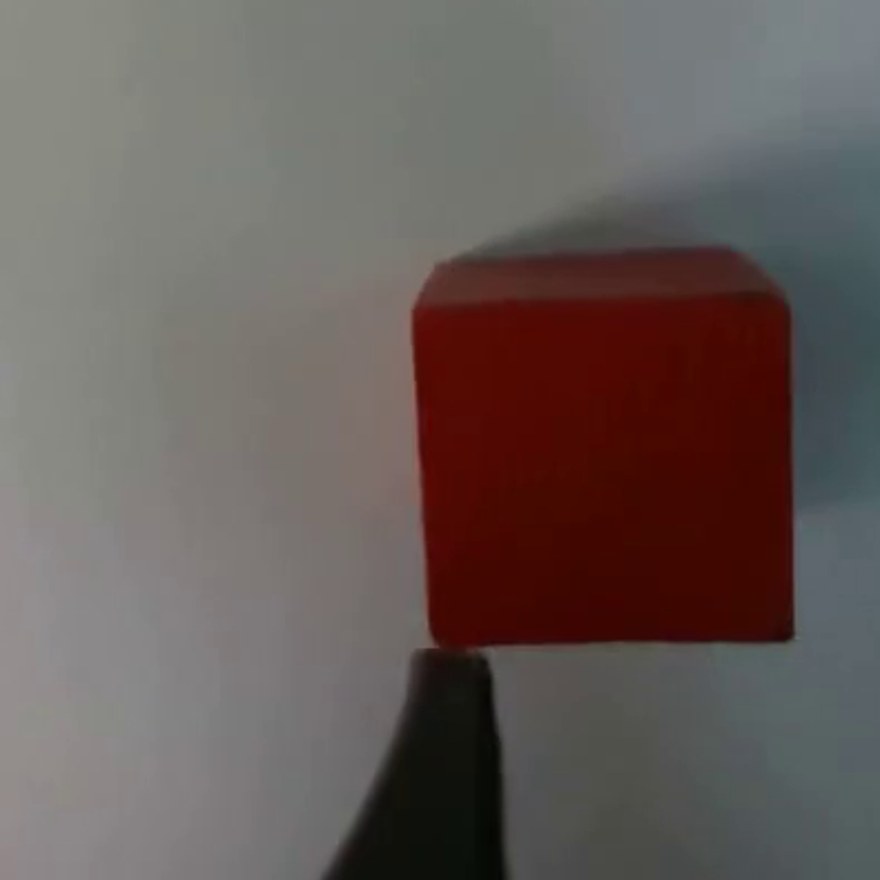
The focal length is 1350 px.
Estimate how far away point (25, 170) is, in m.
0.236
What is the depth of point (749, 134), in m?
0.219
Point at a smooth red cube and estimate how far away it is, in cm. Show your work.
Location: (604, 395)
Edge pixels: (419, 450), (789, 444)
Size in pixels = √((789 − 419)² + (450 − 444)²) = 370 px
True size ≈ 4.8 cm
Distance from the camera = focal length × true size / size in pixels = 1350 × 4.8 / 370 = 17.5 cm
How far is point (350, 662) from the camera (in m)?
0.242
